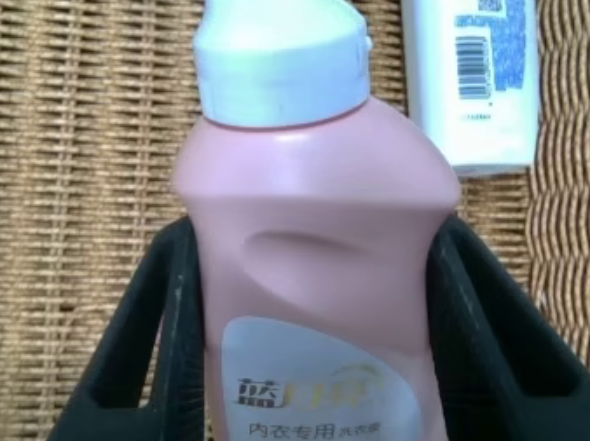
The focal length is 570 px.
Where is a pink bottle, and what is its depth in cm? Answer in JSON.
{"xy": [316, 183], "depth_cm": 9.0}
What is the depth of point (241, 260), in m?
0.097
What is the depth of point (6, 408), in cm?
20.7
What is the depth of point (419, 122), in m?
0.247
